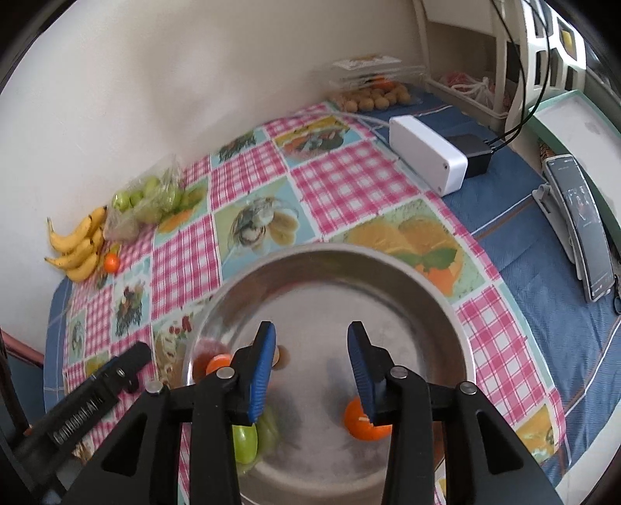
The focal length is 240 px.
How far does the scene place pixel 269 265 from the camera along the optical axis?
0.682 ft

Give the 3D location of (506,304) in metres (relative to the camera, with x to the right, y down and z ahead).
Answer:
(0.175, 0.033, 0.156)

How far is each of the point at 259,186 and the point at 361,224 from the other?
15.7cm

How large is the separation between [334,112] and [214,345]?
38.2 cm

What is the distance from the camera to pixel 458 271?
0.609ft

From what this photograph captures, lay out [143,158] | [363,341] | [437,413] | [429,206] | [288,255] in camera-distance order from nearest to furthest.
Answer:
[437,413] < [363,341] < [288,255] < [429,206] < [143,158]

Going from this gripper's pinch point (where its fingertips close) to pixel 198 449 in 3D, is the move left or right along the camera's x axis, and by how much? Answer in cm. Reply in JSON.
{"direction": "left", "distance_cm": 2.9}

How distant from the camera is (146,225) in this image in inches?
13.78

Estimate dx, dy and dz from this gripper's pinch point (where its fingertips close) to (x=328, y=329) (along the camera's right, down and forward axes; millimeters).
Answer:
(16, 17, 69)

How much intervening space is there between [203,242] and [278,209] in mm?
110

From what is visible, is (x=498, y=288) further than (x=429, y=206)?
No

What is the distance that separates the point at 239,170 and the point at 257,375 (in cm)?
34.5

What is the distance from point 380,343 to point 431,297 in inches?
2.21

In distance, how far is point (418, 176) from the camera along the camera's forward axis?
0.247m

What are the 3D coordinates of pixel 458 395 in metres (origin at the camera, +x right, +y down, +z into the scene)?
(0.051, 0.044, 0.061)

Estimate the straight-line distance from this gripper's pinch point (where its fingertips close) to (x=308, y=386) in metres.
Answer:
0.080

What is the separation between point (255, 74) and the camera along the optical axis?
1.079 feet

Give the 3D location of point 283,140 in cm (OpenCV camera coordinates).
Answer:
(-4.3, -21.3, 35.9)

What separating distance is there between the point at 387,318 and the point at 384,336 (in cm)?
1.6

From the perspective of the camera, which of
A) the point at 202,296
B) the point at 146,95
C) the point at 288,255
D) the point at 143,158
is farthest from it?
the point at 143,158

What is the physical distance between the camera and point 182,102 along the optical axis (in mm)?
322

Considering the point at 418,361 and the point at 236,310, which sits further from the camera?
the point at 236,310

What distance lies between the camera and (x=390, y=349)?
17.4 centimetres

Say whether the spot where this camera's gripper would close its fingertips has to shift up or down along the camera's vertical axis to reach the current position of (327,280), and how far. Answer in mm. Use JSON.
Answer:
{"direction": "up", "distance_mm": 25}

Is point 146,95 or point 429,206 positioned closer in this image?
point 429,206

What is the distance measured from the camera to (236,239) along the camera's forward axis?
0.912ft

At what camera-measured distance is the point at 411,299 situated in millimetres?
170
